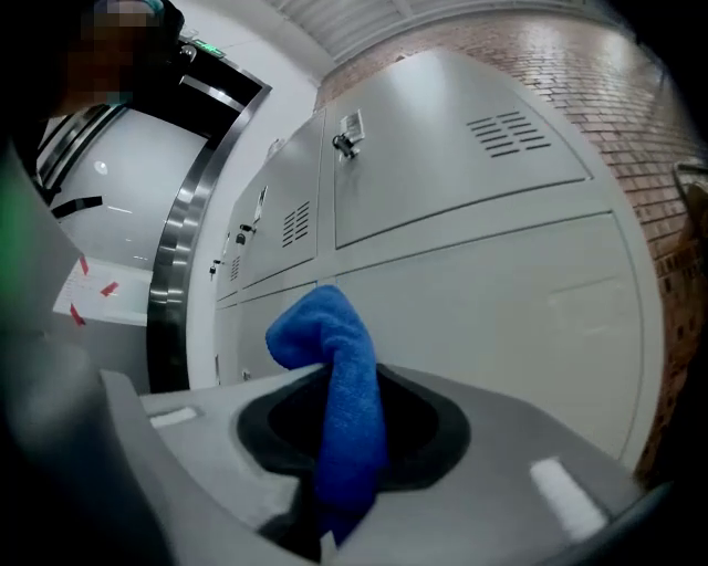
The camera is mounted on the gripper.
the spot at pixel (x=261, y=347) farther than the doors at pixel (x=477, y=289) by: 153 millimetres
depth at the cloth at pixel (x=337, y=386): 85 millimetres
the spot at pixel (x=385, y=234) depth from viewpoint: 155 millimetres
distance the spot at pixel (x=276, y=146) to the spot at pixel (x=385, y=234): 660 millimetres
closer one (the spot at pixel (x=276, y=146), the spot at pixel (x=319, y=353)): The spot at pixel (x=319, y=353)
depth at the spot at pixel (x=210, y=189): 556 millimetres
